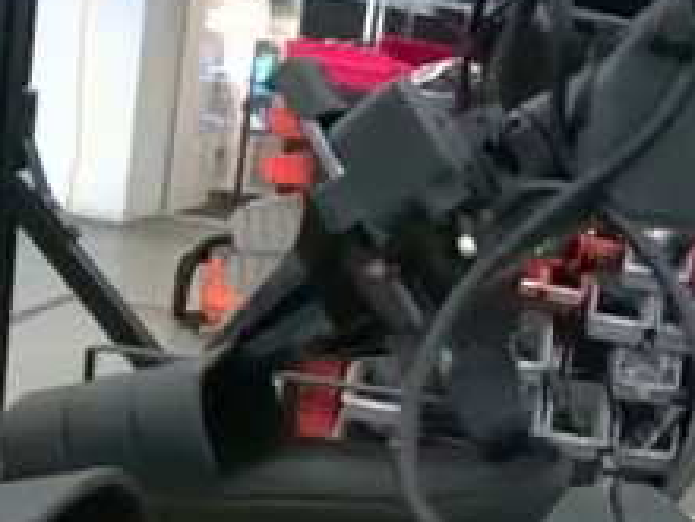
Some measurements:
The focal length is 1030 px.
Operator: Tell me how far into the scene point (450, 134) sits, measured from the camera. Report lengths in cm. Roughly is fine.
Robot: around 36 centimeters
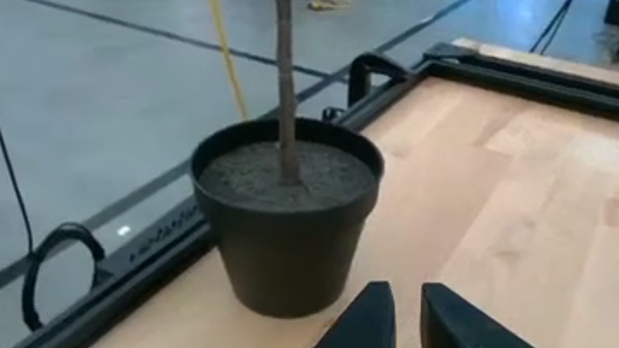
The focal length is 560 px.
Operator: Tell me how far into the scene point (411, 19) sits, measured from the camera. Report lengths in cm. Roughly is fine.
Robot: around 372 centimeters
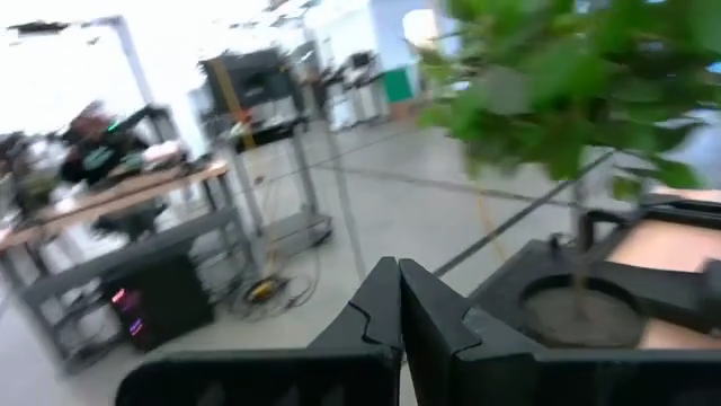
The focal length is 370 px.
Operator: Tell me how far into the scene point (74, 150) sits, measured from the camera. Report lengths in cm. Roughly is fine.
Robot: around 206 centimeters
